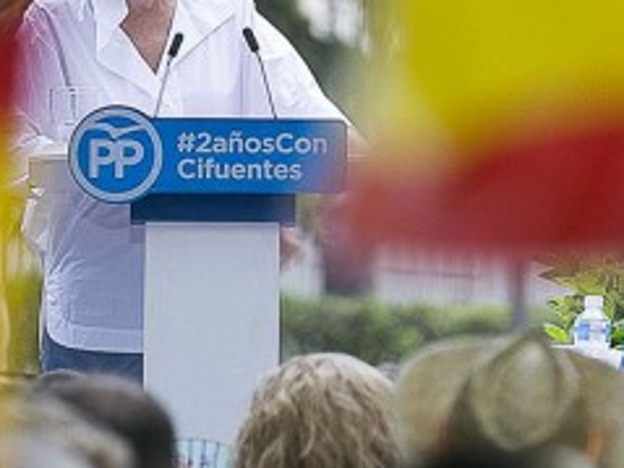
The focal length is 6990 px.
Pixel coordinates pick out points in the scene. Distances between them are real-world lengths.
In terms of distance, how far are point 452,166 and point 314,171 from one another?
762cm

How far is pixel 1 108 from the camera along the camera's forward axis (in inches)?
225

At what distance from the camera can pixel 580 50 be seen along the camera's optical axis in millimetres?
5877

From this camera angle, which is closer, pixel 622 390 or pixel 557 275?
pixel 622 390

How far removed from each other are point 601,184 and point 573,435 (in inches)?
35.0

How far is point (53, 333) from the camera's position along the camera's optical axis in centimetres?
1397

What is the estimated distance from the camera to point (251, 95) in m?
14.1

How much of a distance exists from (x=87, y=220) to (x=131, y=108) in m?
0.53

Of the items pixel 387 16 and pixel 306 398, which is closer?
pixel 387 16

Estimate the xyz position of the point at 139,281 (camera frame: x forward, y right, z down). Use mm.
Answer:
(13730, -338, 92)

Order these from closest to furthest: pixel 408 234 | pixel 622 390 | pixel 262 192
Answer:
pixel 408 234, pixel 622 390, pixel 262 192

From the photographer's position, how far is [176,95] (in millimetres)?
13991

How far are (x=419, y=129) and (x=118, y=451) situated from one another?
2.16 feet

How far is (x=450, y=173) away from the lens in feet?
19.3

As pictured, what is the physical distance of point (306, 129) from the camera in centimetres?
1347

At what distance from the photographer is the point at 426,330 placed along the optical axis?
4582 cm

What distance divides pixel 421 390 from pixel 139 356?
6.69 m

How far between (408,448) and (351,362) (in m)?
2.68

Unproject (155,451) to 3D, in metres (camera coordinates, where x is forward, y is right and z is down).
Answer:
(7.56, -0.17, 0.23)

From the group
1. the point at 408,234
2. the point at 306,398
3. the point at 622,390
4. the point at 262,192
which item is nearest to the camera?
the point at 408,234

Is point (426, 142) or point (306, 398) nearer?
point (426, 142)

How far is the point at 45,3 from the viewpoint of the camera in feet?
45.5

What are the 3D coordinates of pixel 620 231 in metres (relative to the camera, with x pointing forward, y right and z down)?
(5.80, 0.26, 0.00)
